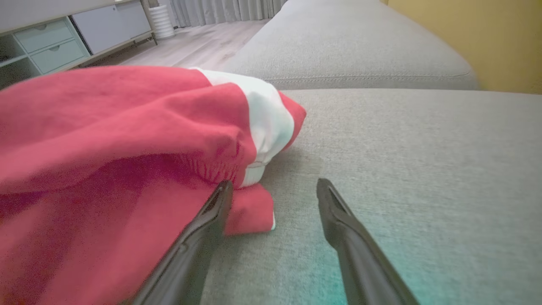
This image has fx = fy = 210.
How far is the surface at 289,181 from where the picture was taken? 5.7 inches
Which of the surface at 475,52 or the surface at 196,61 is the shorter distance from the camera? The surface at 475,52
Tell me the distance from the viewpoint to the surface at 89,191. 3.6 inches
Camera distance of the surface at 252,62? 18.3 inches
What's the camera depth reading for the surface at 249,231? 4.5 inches
Measure the surface at 89,191 to the surface at 289,181, straight line. 4.3 inches
Let me know the depth of the surface at 335,174. 5.8 inches
Estimate the true distance between the surface at 475,52 and the surface at 252,62. 19.2 inches
